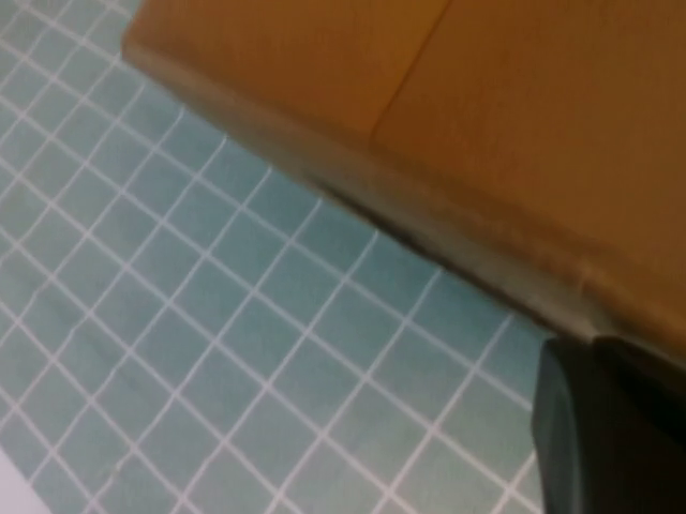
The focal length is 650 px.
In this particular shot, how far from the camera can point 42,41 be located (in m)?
0.599

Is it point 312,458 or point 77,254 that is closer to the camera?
point 312,458

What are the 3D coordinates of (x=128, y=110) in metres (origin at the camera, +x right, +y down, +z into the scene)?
(-0.167, -0.124, 0.527)

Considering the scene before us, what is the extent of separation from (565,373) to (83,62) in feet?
1.864

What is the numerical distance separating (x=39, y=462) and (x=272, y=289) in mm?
190

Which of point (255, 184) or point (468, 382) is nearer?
point (468, 382)

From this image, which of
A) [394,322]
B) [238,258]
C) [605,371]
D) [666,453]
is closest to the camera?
[666,453]

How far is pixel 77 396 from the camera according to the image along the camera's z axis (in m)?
0.440

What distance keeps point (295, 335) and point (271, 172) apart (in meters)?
0.123

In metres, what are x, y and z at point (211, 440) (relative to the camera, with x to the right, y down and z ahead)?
(-0.075, 0.109, 0.400)

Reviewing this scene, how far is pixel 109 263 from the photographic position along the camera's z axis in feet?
1.558

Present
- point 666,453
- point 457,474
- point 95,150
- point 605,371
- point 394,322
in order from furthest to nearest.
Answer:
point 95,150
point 394,322
point 457,474
point 605,371
point 666,453

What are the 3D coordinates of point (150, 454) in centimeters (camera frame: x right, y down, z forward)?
(-11.5, 12.0, 40.9)

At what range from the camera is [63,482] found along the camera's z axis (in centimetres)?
41.8

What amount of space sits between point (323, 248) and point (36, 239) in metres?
0.240

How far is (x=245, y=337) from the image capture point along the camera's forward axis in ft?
1.372

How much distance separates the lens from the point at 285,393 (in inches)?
15.56

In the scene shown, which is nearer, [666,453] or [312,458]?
[666,453]

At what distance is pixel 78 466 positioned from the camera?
16.51 inches

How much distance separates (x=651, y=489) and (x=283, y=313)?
0.360 metres

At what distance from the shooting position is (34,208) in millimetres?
522

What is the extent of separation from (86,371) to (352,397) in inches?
7.55

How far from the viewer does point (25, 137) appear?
0.557 metres
